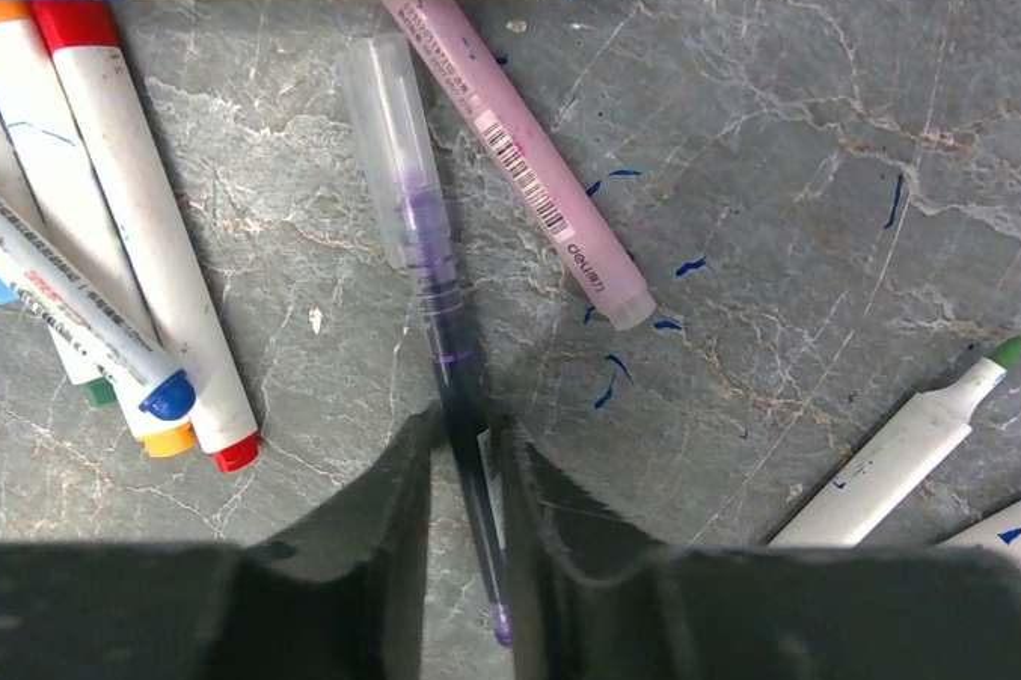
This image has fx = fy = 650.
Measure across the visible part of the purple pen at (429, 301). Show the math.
Physical size: about 14.4 cm
Edge pixels: (369, 40), (508, 645)
Size in pixels = sqrt((508 - 369)^2 + (645 - 40)^2) = 621 px
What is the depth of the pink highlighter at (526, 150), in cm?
12.8
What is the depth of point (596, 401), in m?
0.149
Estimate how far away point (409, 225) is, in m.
0.133
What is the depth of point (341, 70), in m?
0.132
